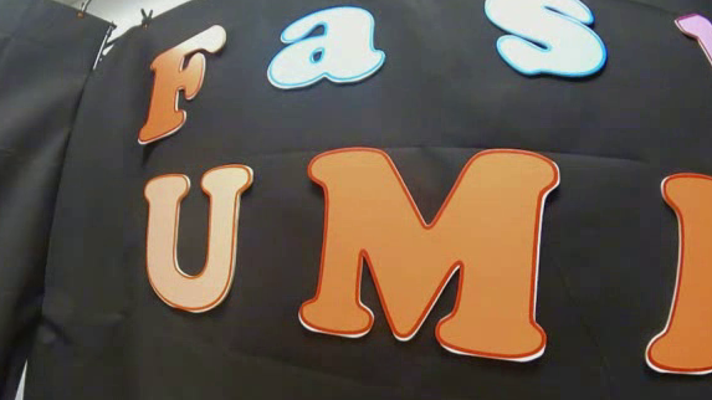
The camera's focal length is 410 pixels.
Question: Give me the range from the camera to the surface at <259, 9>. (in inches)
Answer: about 29.9 in

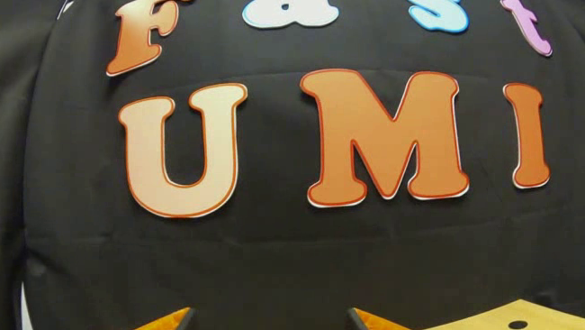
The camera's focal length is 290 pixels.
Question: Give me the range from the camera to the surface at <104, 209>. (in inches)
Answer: about 24.8 in

